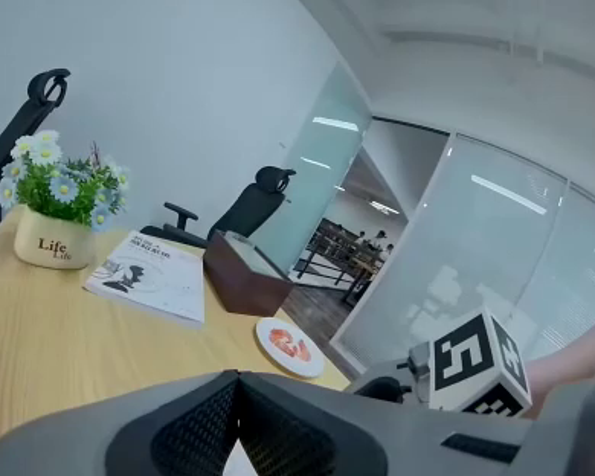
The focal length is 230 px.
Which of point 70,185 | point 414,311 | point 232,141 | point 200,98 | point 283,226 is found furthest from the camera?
point 283,226

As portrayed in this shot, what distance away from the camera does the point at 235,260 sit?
45.4 cm

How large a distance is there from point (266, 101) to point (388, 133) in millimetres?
1777

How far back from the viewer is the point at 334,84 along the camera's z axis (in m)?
2.113

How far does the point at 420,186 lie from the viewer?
10.232 feet

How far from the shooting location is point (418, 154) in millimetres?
2739

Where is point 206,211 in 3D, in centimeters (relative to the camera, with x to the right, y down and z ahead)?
(-70.0, -22.1, 170.5)

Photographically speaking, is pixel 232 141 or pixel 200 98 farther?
pixel 232 141

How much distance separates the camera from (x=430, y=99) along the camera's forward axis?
2.320 metres

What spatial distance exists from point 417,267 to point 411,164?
1557 millimetres

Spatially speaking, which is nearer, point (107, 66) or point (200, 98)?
point (107, 66)

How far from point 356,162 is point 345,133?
0.836 metres

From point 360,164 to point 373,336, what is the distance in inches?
91.12

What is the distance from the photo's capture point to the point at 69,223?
0.710 ft

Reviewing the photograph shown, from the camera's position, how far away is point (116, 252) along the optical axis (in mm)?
336

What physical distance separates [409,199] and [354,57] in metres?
2.067

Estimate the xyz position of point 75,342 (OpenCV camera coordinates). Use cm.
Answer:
(-23.2, 11.2, 15.8)

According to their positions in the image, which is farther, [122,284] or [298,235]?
[298,235]

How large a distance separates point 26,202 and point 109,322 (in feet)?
0.656

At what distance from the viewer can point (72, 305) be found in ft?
0.628

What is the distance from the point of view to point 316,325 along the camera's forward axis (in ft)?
8.518

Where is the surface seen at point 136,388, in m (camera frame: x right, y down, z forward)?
(-0.157, 0.155, 0.167)

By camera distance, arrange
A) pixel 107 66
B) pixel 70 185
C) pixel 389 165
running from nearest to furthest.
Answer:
pixel 70 185, pixel 107 66, pixel 389 165
